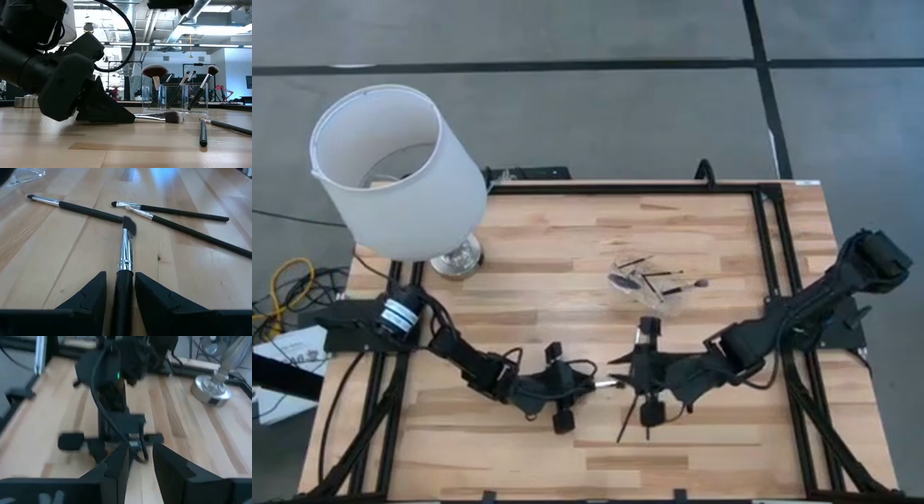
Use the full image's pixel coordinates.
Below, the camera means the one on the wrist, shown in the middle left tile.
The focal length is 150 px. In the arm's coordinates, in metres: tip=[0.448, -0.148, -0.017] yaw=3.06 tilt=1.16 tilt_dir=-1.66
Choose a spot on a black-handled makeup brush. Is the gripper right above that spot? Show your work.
Black-handled makeup brush: pixel (125, 256)
Going straight down, the gripper lands at: (121, 279)
Gap right in the picture ≈ 0.004 m
Gap up in the picture ≈ 0.022 m
Picture right, in the arm's axes = (cos(yaw), sin(yaw)) = (cos(3.06), sin(3.06)) = (-0.997, 0.082)
Picture up, in the arm's axes = (-sin(yaw), cos(yaw)) = (-0.082, -0.997)
Move = gap right * picture right + gap up * picture up = 0.004 * (-0.997, 0.082) + 0.022 * (-0.082, -0.997) = (-0.006, -0.022) m
Goal = tip + move = (0.448, -0.148) + (-0.006, -0.022) = (0.442, -0.170) m
Distance to move = sqrt((-0.006)^2 + (-0.022)^2) = 0.023 m
Lined up (within 0.02 m)? 0.023 >= 0.02, so no
